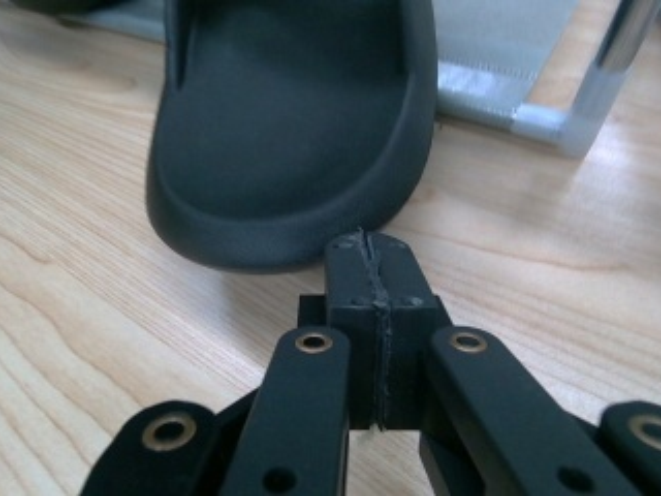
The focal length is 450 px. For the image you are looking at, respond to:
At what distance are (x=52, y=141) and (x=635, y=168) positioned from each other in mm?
252

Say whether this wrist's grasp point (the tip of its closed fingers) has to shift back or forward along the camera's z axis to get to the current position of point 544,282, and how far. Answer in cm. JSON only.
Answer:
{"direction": "forward", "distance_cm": 2.7}

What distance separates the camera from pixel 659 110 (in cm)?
16.7

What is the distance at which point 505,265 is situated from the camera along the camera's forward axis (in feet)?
0.476

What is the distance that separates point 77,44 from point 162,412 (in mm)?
280

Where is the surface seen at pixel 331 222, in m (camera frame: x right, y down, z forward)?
(0.000, -0.005, 0.096)

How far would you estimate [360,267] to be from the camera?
0.288ft

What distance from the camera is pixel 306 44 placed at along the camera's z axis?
0.149 meters

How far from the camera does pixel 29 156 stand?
21.6 centimetres

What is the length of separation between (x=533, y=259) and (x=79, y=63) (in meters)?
0.258

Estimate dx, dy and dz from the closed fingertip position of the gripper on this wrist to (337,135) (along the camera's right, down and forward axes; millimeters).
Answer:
(-6, -35, 3)

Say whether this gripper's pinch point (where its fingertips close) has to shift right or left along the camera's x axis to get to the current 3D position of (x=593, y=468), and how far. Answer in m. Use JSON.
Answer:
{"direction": "right", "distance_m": 0.020}

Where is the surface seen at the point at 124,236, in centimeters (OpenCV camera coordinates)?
(-8.2, -0.5, 17.9)

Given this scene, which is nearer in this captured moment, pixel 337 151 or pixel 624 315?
pixel 337 151

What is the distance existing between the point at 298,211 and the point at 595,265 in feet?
0.332

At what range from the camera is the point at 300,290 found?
153 millimetres

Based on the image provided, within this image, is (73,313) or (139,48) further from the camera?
(139,48)

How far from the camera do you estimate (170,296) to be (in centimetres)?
16.0

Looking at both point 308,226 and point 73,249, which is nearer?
point 308,226

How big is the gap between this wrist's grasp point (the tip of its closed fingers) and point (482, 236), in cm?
5.9

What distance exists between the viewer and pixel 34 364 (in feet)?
0.508

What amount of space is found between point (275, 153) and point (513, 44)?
0.138m

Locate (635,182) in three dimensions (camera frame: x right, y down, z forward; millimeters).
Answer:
(104, -22, 153)

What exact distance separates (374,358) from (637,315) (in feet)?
0.316

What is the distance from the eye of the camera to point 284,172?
0.105 metres

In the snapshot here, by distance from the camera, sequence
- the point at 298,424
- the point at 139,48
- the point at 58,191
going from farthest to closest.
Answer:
the point at 139,48, the point at 58,191, the point at 298,424

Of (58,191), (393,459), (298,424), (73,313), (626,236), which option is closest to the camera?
(298,424)
